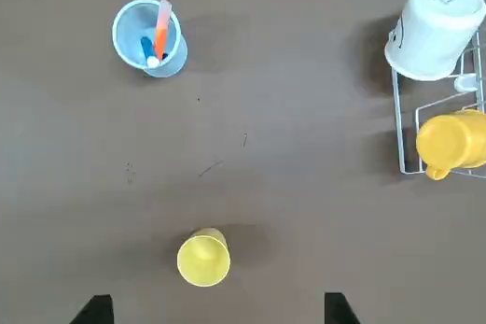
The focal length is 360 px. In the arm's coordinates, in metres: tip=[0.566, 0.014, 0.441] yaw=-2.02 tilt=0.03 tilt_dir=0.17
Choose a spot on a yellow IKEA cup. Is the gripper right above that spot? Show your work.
Yellow IKEA cup: at (457, 139)
Going straight down, the gripper lands at: (242, 178)
Offset right in the picture: about 0.255 m
Offset up in the picture: about 0.062 m
Picture right, in the arm's axes = (cos(yaw), sin(yaw)) = (cos(-2.02), sin(-2.02)) = (-0.434, -0.901)
Picture up, in the arm's axes = (-sin(yaw), cos(yaw)) = (0.901, -0.434)
Move = offset right * picture right + offset up * picture up = 0.255 * (-0.434, -0.901) + 0.062 * (0.901, -0.434) = (-0.055, -0.257) m
Target = tip + move = (0.566, 0.014) + (-0.055, -0.257) = (0.511, -0.243) m
Length of the move = sqrt((-0.055)^2 + (-0.257)^2) = 0.263 m
Lined up (within 0.02 m)? 0.263 >= 0.02, so no
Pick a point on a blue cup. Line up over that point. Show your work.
Blue cup: at (135, 20)
Going straight down, the gripper lands at: (242, 178)
Offset right in the picture: about -0.143 m
Offset up in the picture: about 0.230 m
Picture right, in the arm's axes = (cos(yaw), sin(yaw)) = (cos(-2.02), sin(-2.02)) = (-0.434, -0.901)
Picture up, in the arm's axes = (-sin(yaw), cos(yaw)) = (0.901, -0.434)
Move = offset right * picture right + offset up * picture up = -0.143 * (-0.434, -0.901) + 0.230 * (0.901, -0.434) = (0.269, 0.029) m
Target = tip + move = (0.566, 0.014) + (0.269, 0.029) = (0.835, 0.043) m
Length of the move = sqrt(0.269^2 + 0.029^2) = 0.271 m
Lined up before the move (within 0.02 m)? 0.271 >= 0.02, so no
